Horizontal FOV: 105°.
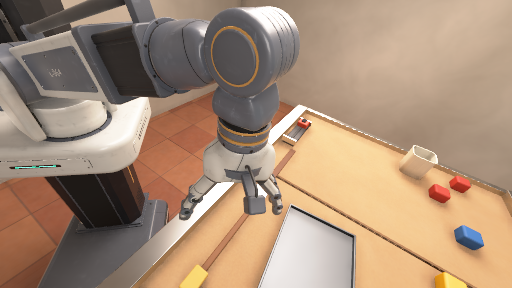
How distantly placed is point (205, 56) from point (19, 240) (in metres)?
1.751

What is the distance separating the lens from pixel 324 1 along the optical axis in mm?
2073

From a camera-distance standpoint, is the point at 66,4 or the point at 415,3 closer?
the point at 66,4

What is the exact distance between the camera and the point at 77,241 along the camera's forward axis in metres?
0.947

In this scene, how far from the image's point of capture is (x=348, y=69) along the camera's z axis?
7.415 feet

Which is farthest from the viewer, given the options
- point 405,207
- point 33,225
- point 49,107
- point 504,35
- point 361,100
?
point 361,100

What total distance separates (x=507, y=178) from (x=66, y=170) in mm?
3322

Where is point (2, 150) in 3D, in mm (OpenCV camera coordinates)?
(-505, 13, 395)

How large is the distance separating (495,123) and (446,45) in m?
0.865

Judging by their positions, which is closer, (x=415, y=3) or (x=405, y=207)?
(x=405, y=207)

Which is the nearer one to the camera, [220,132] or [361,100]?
[220,132]

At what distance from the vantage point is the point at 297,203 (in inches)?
27.46

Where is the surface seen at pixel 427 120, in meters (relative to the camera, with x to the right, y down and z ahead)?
(1.813, -0.248, 2.097)

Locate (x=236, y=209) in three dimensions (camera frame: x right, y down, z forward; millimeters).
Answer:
(-63, 213, 645)

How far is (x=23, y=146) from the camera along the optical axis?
1.333 ft

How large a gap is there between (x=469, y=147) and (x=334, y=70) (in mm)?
1573

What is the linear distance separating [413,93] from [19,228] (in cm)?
332.0

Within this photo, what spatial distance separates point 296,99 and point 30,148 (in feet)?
8.761

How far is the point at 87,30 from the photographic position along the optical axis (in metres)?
0.213

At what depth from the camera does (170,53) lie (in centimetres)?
17.7

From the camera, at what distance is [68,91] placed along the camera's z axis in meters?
0.302

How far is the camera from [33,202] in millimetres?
1308

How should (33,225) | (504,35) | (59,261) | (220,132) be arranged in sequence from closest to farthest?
1. (220,132)
2. (59,261)
3. (33,225)
4. (504,35)
